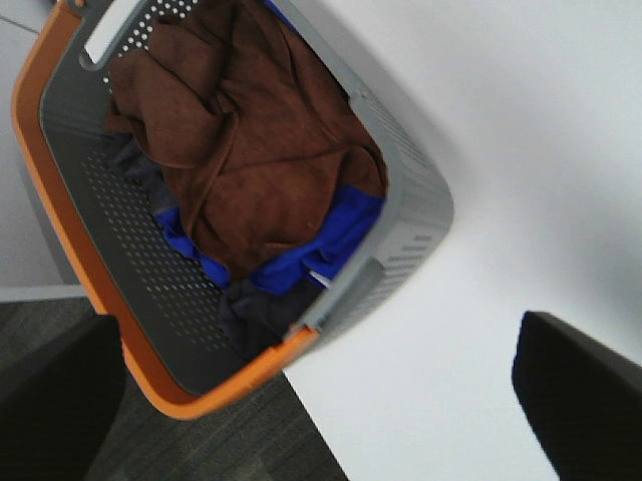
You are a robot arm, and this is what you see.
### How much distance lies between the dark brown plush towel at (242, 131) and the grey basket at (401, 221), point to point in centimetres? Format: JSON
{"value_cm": 24.0}

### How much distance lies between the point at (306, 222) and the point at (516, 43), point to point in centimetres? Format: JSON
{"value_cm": 24.7}

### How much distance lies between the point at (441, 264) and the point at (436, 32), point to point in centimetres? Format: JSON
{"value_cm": 22.5}

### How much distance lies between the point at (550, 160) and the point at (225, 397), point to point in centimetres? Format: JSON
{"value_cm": 32.3}

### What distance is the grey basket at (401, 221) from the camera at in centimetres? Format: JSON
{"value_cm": 30.4}

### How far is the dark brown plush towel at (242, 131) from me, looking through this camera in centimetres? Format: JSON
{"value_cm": 48.8}

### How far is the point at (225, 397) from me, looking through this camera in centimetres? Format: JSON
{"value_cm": 33.2}

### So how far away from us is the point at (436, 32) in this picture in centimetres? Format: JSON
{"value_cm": 48.5}

